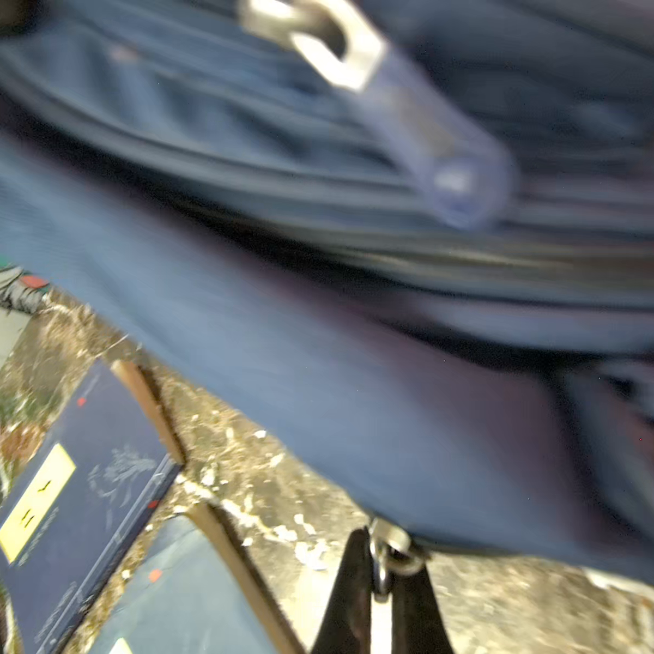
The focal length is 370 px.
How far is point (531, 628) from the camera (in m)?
0.145
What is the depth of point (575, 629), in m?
0.138
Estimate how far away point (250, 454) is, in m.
0.243
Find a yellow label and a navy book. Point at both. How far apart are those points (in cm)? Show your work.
Yellow label: pixel (52, 475), depth ≈ 30.9 cm
Navy book: pixel (67, 523), depth ≈ 29.2 cm
Gap across the image ≈ 4.0 cm
Depth gap = 30.9 - 29.2 = 1.7 cm
Distance = √(gap across the image² + depth gap²) = √(4.0² + 1.7²) = 4.3 cm
